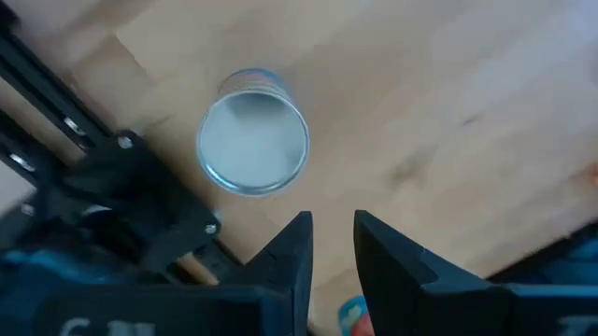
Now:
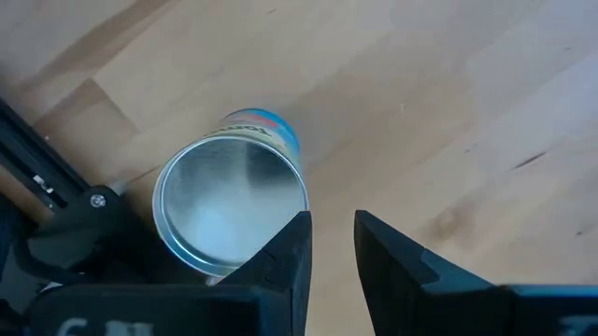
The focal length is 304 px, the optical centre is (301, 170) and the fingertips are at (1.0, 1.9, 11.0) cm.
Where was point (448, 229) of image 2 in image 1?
[405, 174]
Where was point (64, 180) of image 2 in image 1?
[91, 125]
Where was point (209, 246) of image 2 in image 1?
[233, 175]
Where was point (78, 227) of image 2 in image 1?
[109, 165]
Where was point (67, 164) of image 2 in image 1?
[91, 111]
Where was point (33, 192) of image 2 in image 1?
[65, 133]
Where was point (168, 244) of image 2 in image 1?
[206, 170]
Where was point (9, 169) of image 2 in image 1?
[42, 111]
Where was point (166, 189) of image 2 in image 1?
[204, 130]
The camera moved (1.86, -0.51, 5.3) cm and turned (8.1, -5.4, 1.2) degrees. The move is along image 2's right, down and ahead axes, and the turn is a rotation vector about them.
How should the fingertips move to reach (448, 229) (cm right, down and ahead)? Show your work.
Same point in image 1: (405, 174)
Lens distortion: small, but the shift is too small to rely on once the turn is undone
Depth by eye ≈ 25.5 cm
Right of the camera = (x − centre x) × depth ÷ focal length = (448 − 301) × 25.5 ÷ 304 = 12.3 cm
Down from the camera = (y − centre y) × depth ÷ focal length = (229 − 170) × 25.5 ÷ 304 = 4.9 cm
Offset = (right, down, depth) − fingertips = (12.3, 4.9, 25.5) − (1.0, 1.9, 11.0) = (11.3, 3.0, 14.5) cm
Would the fingertips close on that exact spot? no
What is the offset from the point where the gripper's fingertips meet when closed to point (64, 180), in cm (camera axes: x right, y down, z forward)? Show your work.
Same point in image 1: (91, 125)
Lens distortion: small
Without the rotation = (91, 125) rotated by (-8.1, 5.4, -1.2) degrees = (132, 173)
Parallax in x = 132 − 64 = 68 px
Pixels from centre = 132 − 301 = -169 px
Depth = (focal length × move right − pixels from centre × move ahead) ÷ parallax = (304 × 1.86 − (-169) × 5.3) ÷ 68 = (565.44 − (-895.7)) ÷ 68 = 1461.14 ÷ 68 = 21.5 cm
Right of the camera ≈ -17.1 cm
Down from the camera ≈ 0.7 cm
Offset = (right, down, depth) − fingertips = (-17.1, 0.7, 21.5) − (1.0, 1.9, 11.0) = (-18.1, -1.2, 10.5) cm
Would the fingertips close on that exact spot? no
